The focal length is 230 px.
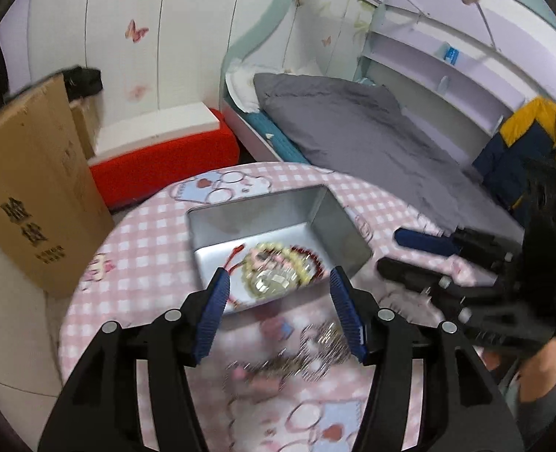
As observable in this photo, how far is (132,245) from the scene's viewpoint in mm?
216

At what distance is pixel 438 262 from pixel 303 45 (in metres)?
1.50

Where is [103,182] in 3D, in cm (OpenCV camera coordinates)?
(-79.6, -18.5, 79.4)

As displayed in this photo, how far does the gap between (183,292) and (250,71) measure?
127.7 centimetres

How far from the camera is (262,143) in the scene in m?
0.95

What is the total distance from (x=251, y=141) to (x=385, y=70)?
1.32 meters

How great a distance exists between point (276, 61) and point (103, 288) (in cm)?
148.0

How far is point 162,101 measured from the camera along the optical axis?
1.01 metres

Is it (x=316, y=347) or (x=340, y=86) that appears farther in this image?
(x=340, y=86)

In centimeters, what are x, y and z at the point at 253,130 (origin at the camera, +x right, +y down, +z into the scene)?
(-11.5, -44.2, 98.4)

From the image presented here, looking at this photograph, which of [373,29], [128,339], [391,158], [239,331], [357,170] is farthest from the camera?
[373,29]

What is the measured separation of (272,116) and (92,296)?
39.33 inches

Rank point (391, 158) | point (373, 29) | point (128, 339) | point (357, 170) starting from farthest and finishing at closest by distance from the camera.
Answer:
point (373, 29)
point (391, 158)
point (357, 170)
point (128, 339)

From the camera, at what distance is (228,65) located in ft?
3.33

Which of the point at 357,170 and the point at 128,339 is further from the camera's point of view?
the point at 357,170

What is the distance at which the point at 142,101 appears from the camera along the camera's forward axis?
934mm

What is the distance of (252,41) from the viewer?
3.158ft

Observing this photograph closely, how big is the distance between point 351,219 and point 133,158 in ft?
3.22

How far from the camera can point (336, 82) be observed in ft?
3.71

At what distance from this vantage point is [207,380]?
15.4 cm

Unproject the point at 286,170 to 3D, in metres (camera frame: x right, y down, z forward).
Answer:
(0.012, -0.083, 0.332)

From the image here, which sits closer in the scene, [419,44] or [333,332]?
[333,332]

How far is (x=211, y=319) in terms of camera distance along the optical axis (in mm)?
88
